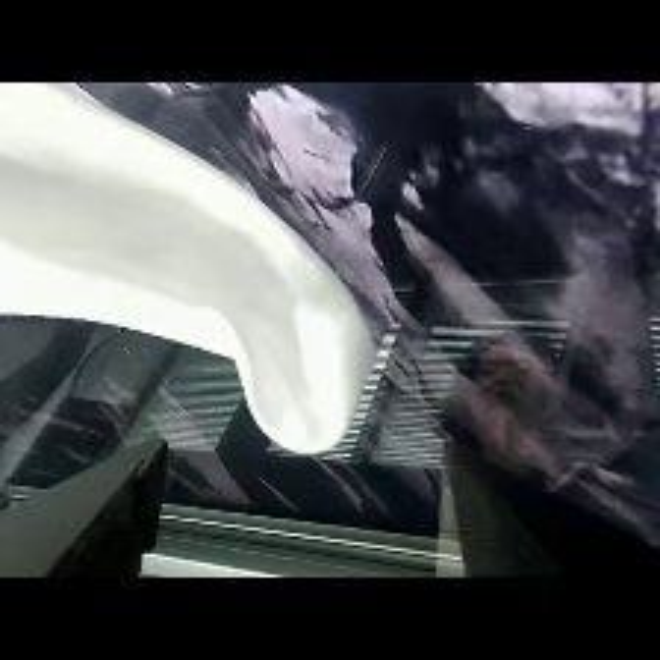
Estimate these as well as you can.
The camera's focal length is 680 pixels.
The z-distance from the camera to the surface at (405, 467) is 10.0 in.
The estimated distance from the surface at (593, 254) to the surface at (396, 178) is 2.0 in.
Of the two, the surface at (346, 254) and the surface at (623, 204), the one nearest the camera is the surface at (623, 204).
The surface at (213, 534) and the surface at (396, 178) differ in depth, and the closer of them is the surface at (396, 178).
The camera sees the surface at (251, 216) at a depth of 7.6 in.
The estimated depth of the surface at (593, 254) from the camera is 6.5 in.
Measured point to point, the surface at (405, 467) and the surface at (251, 216) are 4.5 in apart.
